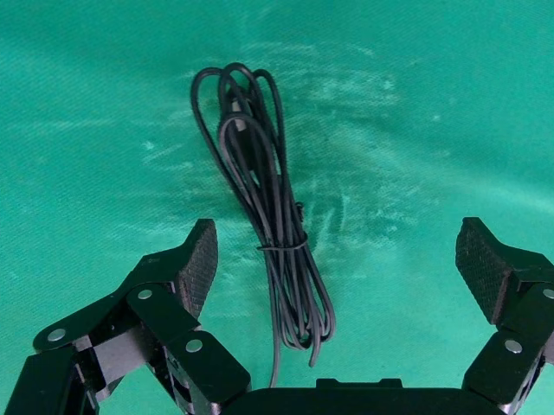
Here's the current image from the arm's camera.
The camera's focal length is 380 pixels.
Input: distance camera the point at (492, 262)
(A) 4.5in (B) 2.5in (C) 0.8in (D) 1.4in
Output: A
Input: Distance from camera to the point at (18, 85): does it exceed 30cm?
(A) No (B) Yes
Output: A
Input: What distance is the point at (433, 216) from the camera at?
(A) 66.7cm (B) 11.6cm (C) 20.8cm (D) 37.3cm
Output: C
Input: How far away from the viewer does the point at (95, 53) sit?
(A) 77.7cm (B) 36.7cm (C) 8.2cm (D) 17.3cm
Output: D
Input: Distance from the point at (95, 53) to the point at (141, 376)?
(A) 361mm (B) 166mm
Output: B
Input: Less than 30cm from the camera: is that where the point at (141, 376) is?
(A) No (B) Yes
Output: B
